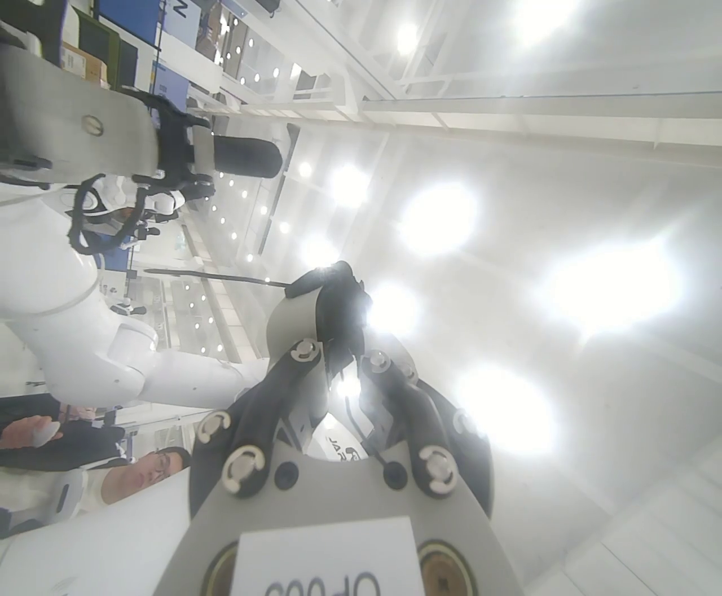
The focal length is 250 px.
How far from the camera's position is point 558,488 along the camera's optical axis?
385.4 centimetres

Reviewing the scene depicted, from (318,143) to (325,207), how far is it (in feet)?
4.946

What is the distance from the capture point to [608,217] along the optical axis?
3271 mm

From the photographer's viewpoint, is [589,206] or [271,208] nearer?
[589,206]

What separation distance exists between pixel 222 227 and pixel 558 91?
7.799m

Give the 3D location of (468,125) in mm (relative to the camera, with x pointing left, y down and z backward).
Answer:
(-1989, -2796, -4127)

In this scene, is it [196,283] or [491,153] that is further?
[196,283]

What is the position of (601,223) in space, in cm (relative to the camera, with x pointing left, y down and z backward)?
(-335.6, -95.4, -331.7)

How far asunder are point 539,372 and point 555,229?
2184 millimetres

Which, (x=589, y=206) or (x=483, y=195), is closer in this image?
(x=589, y=206)

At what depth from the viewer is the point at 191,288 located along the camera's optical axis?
6.965 m

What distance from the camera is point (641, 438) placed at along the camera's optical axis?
3.354m

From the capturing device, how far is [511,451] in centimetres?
420.8

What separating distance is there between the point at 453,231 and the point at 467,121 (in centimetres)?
172.5

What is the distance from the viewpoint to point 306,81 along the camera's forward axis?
5.312m

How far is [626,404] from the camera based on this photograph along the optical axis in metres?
3.431

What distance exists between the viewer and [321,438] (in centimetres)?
38.0
